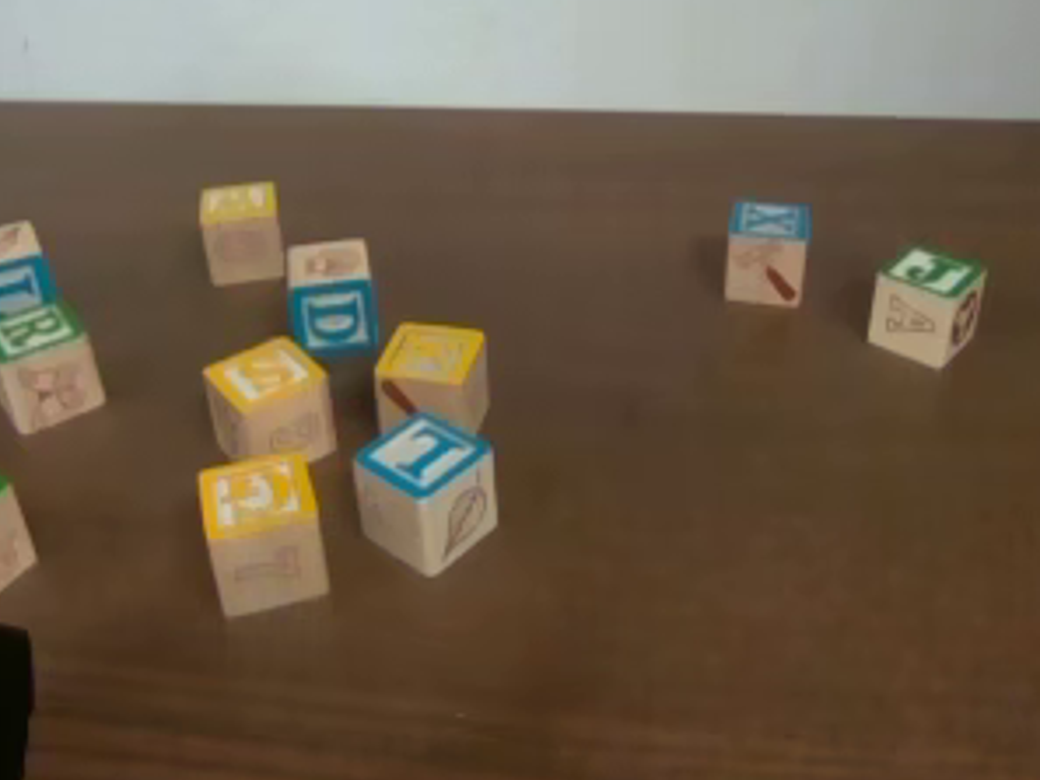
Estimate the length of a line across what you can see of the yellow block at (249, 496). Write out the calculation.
True size ≈ 3.0 cm
Endpoints: (204, 507), (310, 483)
Size in the image = √((310 - 204)² + (507 - 483)²) = 109 px
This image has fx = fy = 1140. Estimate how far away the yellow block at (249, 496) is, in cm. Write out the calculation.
Depth = focal length × true size / size in the image = 1140 × 3.0 / 109 = 31.4 cm
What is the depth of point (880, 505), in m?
0.355
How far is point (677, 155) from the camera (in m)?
0.578
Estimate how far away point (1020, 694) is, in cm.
29.3
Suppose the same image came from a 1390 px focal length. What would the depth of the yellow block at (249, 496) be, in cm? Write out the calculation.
Depth = focal length × true size / size in the image = 1390 × 3.0 / 109 = 38.3 cm
